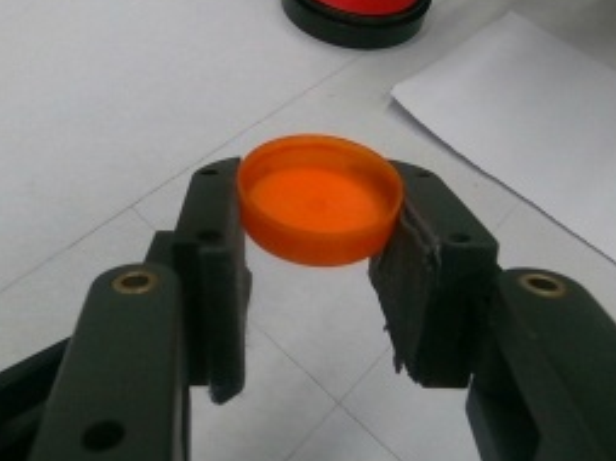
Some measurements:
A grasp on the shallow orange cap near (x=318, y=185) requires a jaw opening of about 3 centimetres.
